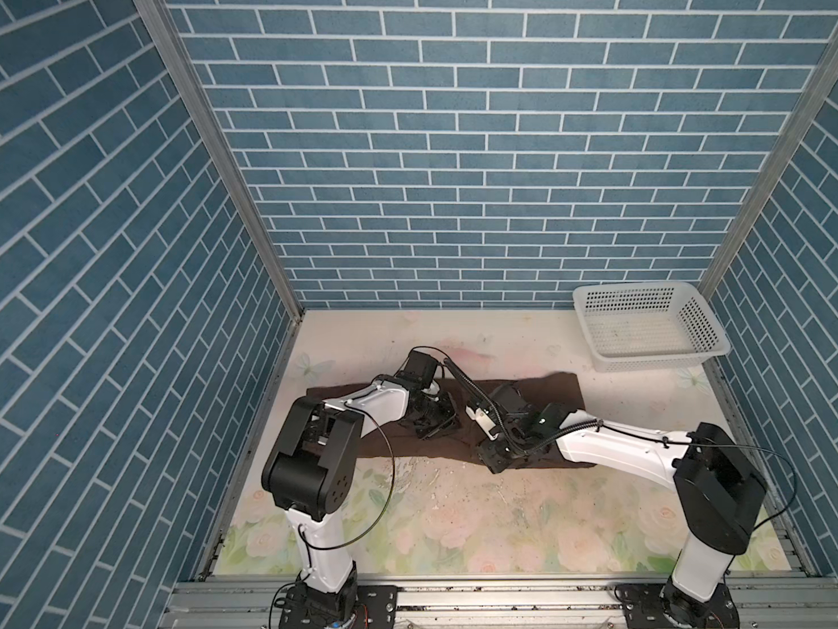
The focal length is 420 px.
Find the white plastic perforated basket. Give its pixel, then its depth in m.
(633, 326), 1.200 m
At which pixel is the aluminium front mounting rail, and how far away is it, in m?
(242, 609), 0.766 m
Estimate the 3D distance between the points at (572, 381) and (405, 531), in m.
0.515
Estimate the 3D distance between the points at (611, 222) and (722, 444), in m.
0.700
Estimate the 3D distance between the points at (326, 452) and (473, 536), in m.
0.446
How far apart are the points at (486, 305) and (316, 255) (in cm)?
49.6
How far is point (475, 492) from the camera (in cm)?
89.2
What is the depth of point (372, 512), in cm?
86.6
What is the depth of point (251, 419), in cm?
104.6
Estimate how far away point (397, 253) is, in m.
1.115
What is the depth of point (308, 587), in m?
0.640
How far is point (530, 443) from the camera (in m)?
0.638
